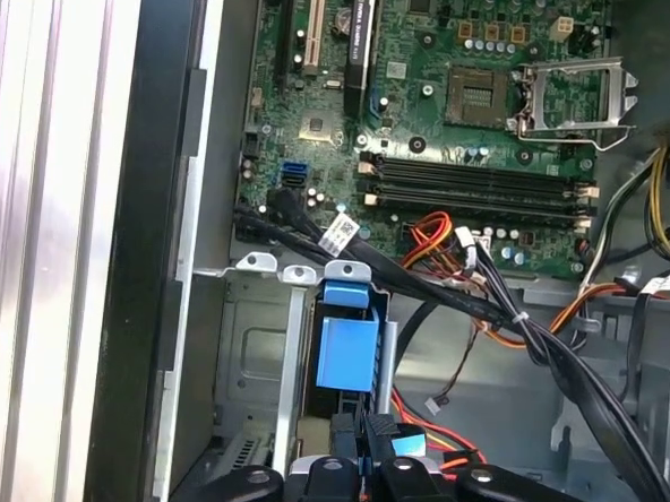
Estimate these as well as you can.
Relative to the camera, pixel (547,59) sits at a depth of 31.7 cm.
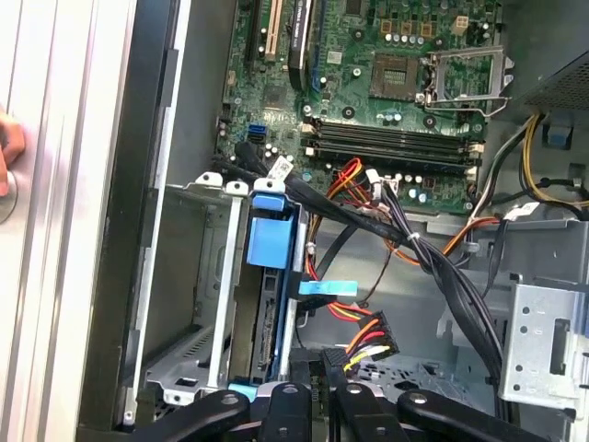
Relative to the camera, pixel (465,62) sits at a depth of 33.4 cm.
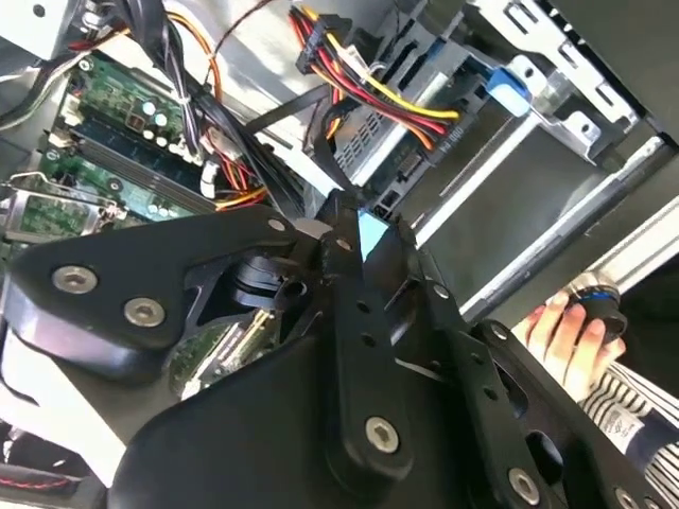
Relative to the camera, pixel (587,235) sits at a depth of 17.8 cm.
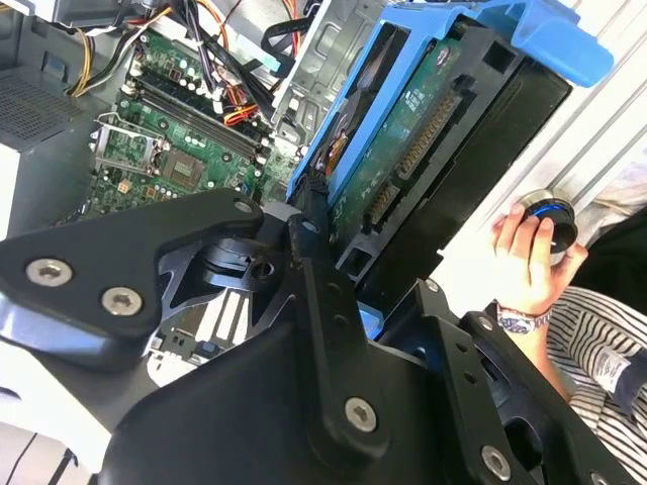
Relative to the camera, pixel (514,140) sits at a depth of 10.9 cm.
